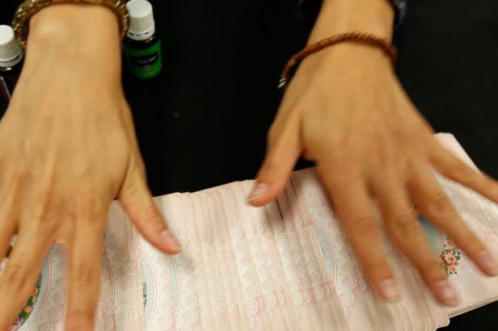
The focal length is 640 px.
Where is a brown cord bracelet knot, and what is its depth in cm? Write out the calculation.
Position in the image: (337, 40)
Edge pixels: (284, 65), (386, 39)
Span in the image = √((386 − 284)² + (65 − 39)²) = 105 px
Real span ≈ 6.1 cm
Depth = focal length × real span ÷ span in the image = 640 × 6.1 ÷ 105 = 37.2 cm
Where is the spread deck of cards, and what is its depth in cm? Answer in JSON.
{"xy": [214, 299], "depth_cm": 36.6}
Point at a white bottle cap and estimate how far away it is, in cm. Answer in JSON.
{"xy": [4, 46], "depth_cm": 39.1}
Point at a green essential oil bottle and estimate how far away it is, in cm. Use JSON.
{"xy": [142, 41], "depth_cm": 42.7}
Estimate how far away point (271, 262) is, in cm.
37.4
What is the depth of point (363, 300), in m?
0.366
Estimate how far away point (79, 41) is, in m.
0.358
